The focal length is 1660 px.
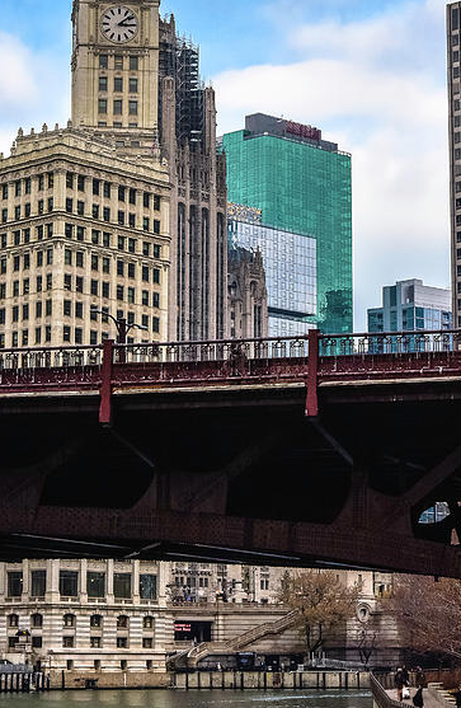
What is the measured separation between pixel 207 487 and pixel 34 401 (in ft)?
18.7

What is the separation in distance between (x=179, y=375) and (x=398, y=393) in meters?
6.31

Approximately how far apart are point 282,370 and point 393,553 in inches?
233

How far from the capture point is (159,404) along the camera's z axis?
1818 inches

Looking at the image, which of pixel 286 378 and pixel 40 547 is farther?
pixel 40 547

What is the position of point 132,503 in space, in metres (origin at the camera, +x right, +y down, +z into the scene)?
(-3.55, 5.44, 60.62)

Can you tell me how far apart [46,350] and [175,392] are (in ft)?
23.6

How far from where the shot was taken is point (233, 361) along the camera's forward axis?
45.8 metres

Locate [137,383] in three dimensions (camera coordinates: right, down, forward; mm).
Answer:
(-2591, 816, 46506)

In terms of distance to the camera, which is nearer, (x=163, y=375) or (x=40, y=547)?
(x=163, y=375)

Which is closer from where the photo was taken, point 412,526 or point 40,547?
point 412,526

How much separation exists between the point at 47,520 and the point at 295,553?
735cm

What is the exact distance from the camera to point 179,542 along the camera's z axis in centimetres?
4521

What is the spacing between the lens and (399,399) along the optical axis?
44049mm

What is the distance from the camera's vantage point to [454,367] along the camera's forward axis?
43794 millimetres

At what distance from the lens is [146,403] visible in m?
46.3

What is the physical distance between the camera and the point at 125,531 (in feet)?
149

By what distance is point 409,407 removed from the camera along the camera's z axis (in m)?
44.8

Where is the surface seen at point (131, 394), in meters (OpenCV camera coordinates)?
(-2.75, 1.13, 46.27)

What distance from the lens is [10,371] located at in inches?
1940

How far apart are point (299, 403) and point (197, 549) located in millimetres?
12858
